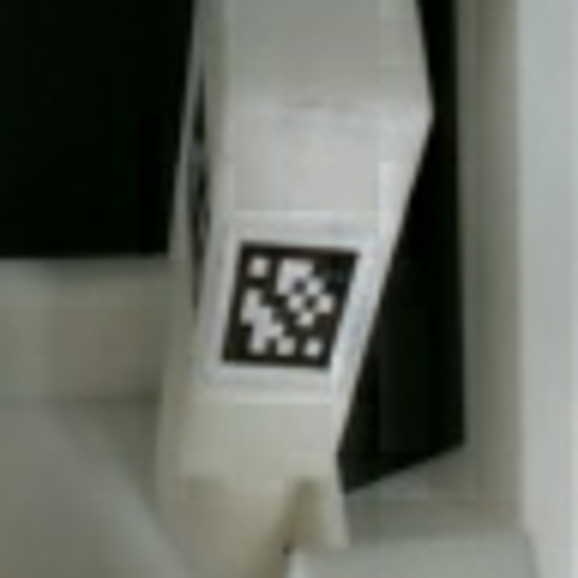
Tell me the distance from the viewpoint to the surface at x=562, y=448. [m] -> 0.222
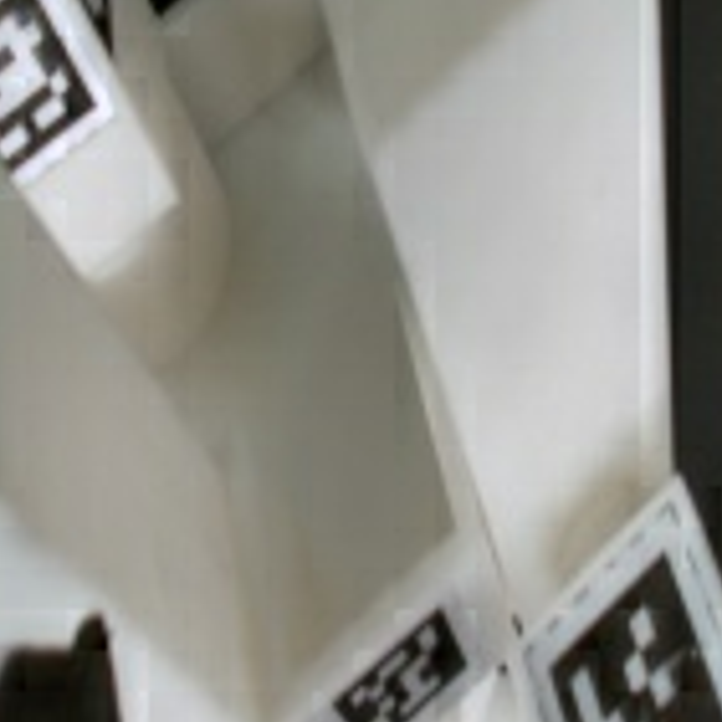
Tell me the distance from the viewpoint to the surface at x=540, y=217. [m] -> 0.089
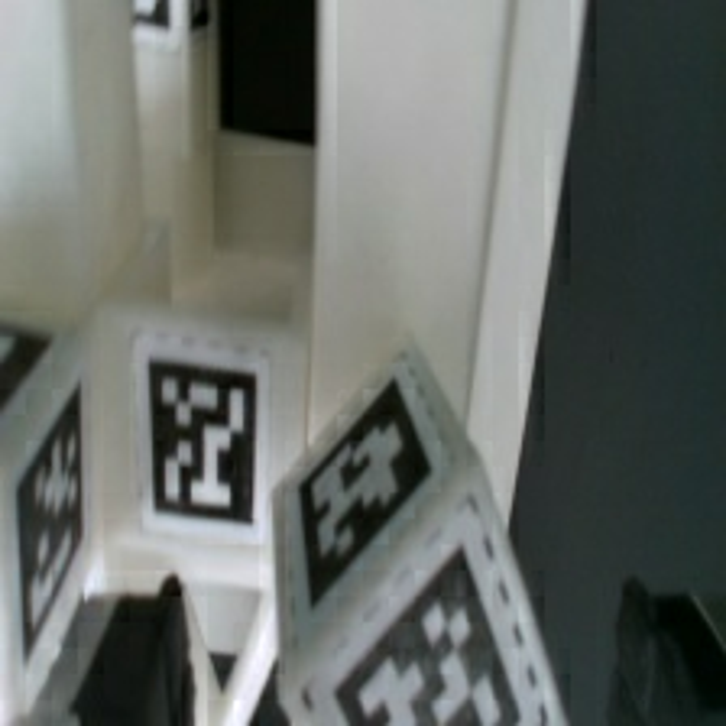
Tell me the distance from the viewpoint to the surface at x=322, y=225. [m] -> 0.091
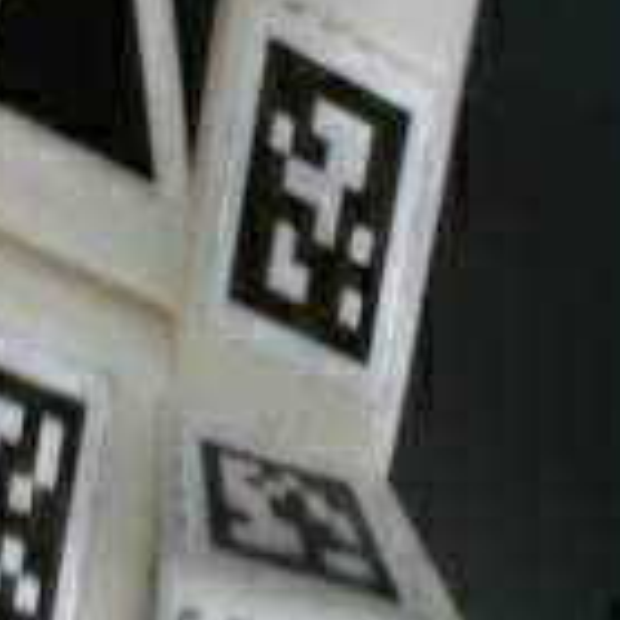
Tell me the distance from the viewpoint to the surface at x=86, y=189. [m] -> 0.098
